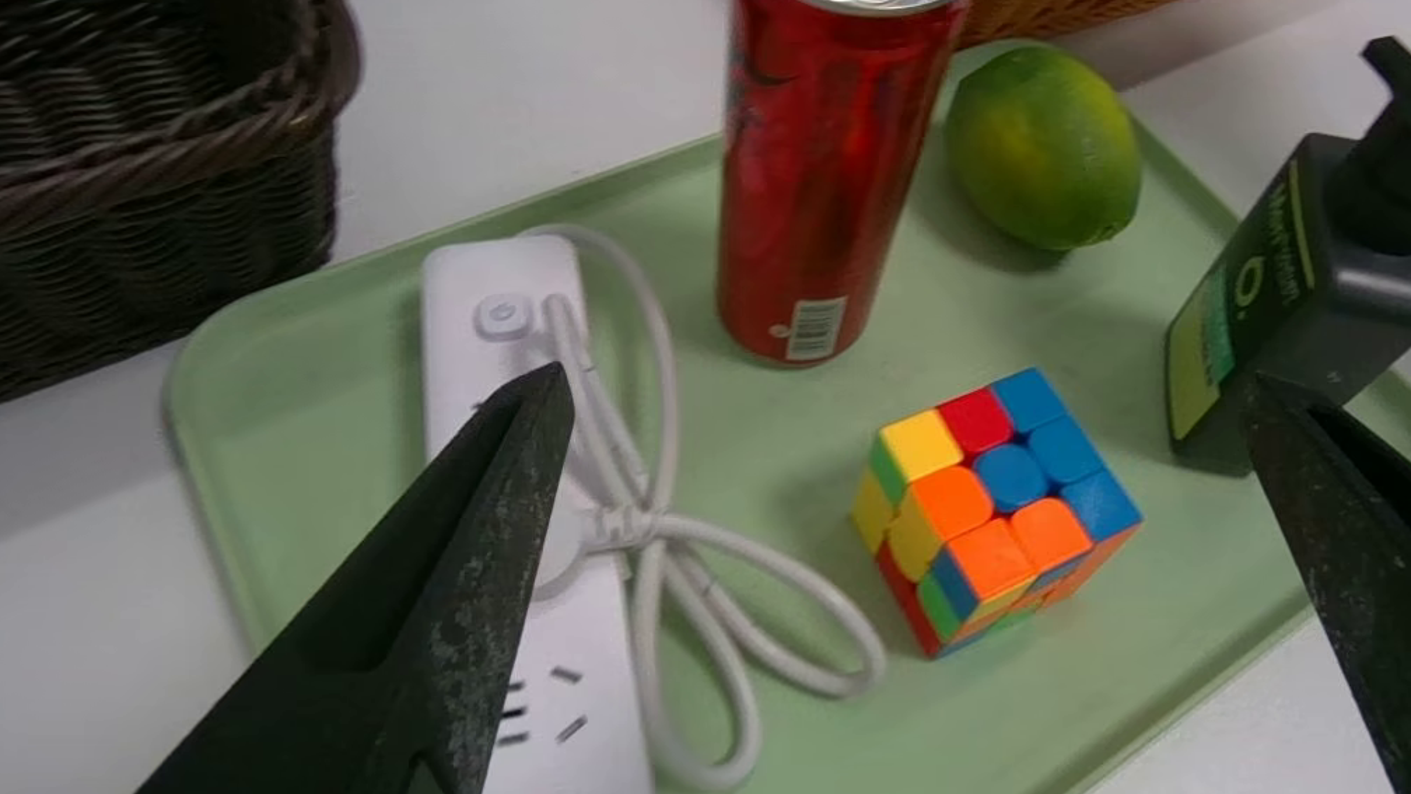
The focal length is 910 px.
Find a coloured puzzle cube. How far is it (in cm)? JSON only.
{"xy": [993, 506], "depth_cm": 24.3}
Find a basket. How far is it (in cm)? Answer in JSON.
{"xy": [146, 30], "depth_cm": 34.6}
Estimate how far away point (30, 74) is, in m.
0.335
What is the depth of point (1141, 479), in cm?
31.7
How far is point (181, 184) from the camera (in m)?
0.221
